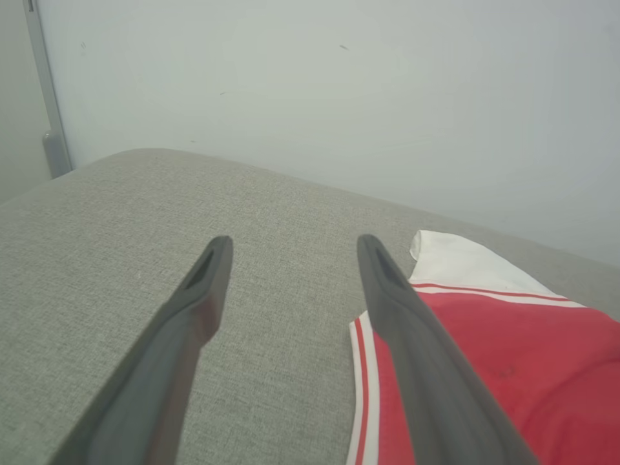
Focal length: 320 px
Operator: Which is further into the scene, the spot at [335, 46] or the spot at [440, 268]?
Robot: The spot at [335, 46], by depth.
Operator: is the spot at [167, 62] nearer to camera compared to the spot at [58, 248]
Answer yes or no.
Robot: no
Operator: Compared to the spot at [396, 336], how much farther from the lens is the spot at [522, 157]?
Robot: It's 45.9 cm deeper.
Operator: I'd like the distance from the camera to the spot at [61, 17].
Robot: Maybe 56.4 cm.
